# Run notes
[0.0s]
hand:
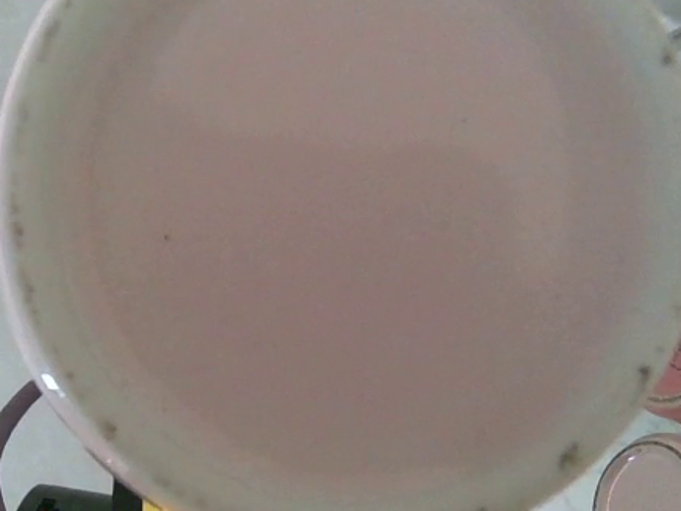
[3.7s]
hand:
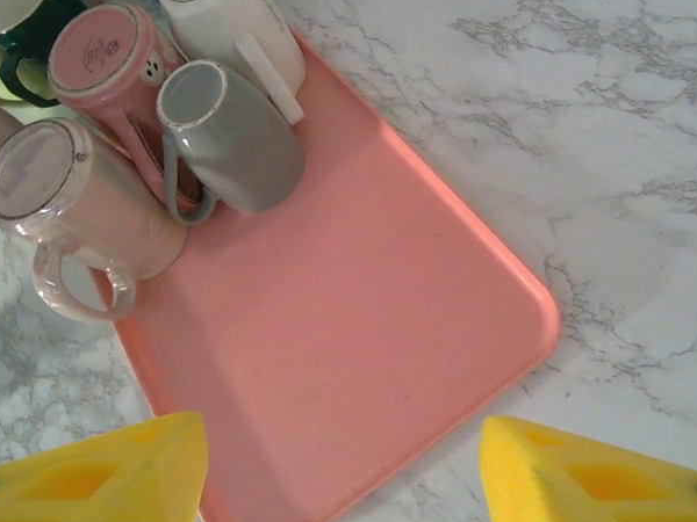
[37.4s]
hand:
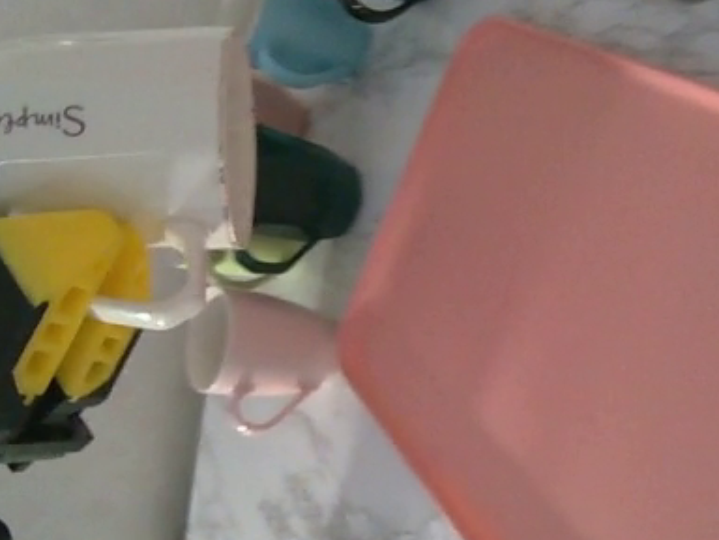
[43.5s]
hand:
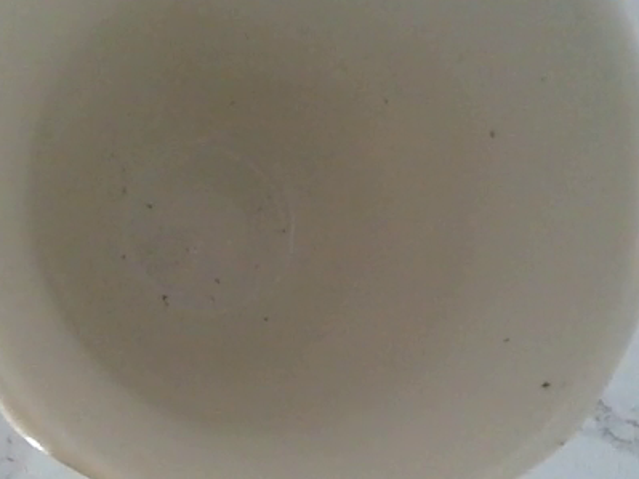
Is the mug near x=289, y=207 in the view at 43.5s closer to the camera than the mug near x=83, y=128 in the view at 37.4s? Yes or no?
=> Yes
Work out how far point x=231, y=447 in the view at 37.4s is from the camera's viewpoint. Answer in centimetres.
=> 72.3
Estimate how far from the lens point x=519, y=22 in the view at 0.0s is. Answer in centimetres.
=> 6.7
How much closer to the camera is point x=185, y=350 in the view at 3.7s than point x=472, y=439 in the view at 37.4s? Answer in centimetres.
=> 9.1
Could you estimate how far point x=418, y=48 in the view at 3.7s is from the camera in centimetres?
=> 38.0
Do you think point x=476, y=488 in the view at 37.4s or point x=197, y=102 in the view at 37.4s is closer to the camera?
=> point x=197, y=102 in the view at 37.4s
